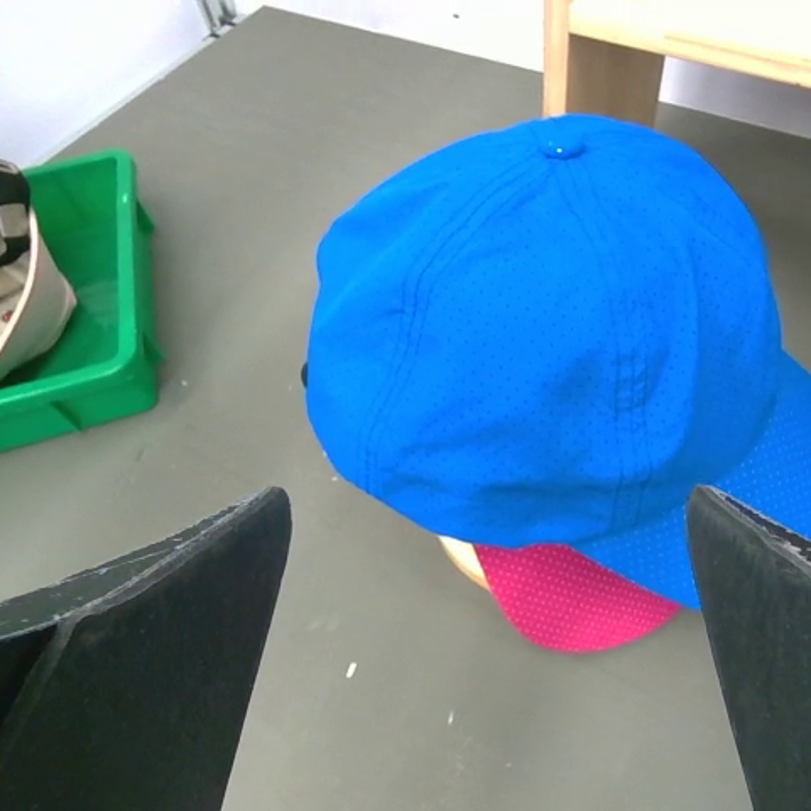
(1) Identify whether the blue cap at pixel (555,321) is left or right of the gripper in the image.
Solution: right
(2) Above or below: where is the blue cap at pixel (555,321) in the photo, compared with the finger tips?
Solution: above
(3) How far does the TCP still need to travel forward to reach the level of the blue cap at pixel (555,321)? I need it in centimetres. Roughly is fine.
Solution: 8 cm
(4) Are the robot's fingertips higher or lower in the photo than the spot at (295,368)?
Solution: lower
